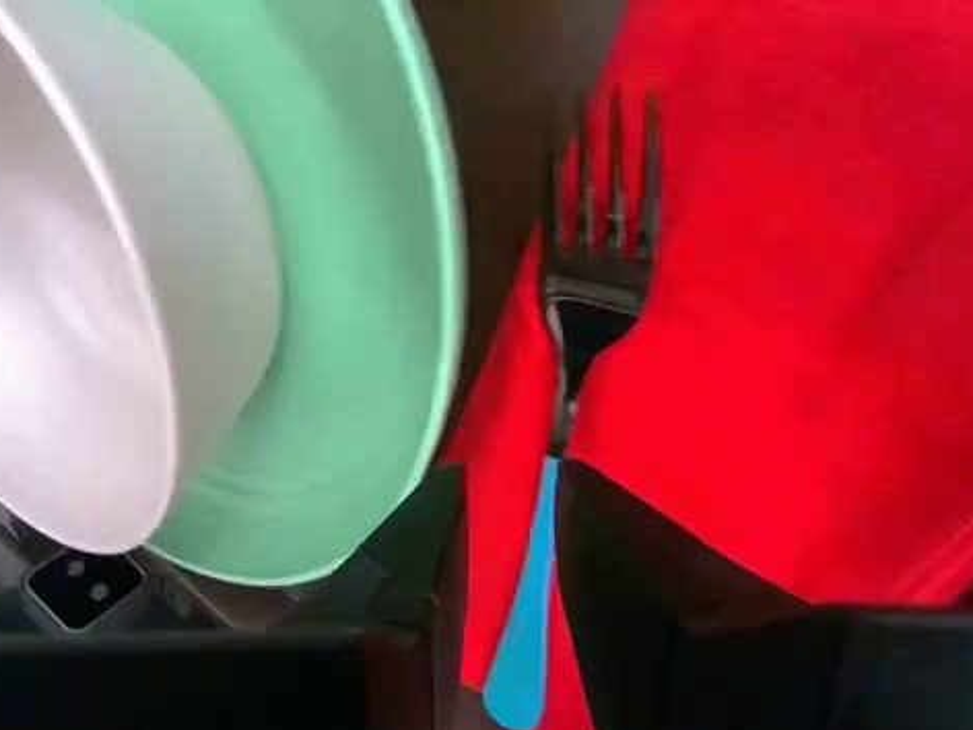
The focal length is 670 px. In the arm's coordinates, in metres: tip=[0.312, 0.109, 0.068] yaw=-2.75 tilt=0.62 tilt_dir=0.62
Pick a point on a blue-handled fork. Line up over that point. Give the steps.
Blue-handled fork: pixel (592, 310)
Spot straight below the gripper: (651, 343)
Error right in the image: about -0.015 m
Error up in the image: about 0.005 m
Image right, in the arm's axes = (cos(yaw), sin(yaw)) = (cos(-2.75), sin(-2.75)) = (-0.924, -0.382)
Image up, in the arm's axes = (-sin(yaw), cos(yaw)) = (0.382, -0.924)
Move = error right * image right + error up * image up = -0.015 * (-0.924, -0.382) + 0.005 * (0.382, -0.924) = (0.016, 0.001) m
New position = tip + move = (0.312, 0.109) + (0.016, 0.001) = (0.328, 0.110) m
Length of the move = sqrt(0.016^2 + 0.001^2) = 0.016 m
Already lined up (within 0.02 m)? 0.016 < 0.02, so yes
